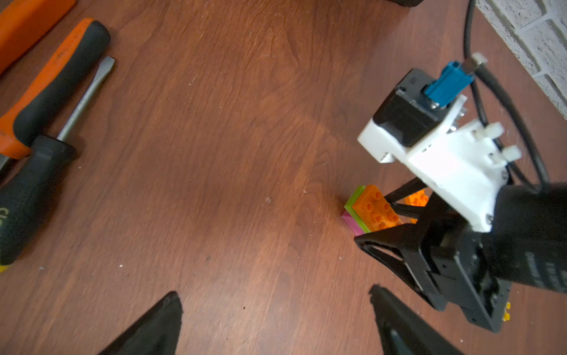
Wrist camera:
Is the gap between the fingertips and the partly built carrot located at (373, 211) smaller than 0.077 m? Yes or no?
=> No
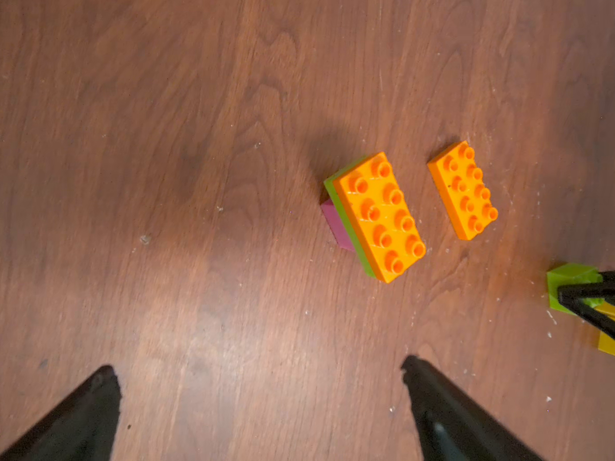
Is the gap between the fingertips and the loose orange brick smaller than 0.078 m? Yes or no?
=> No
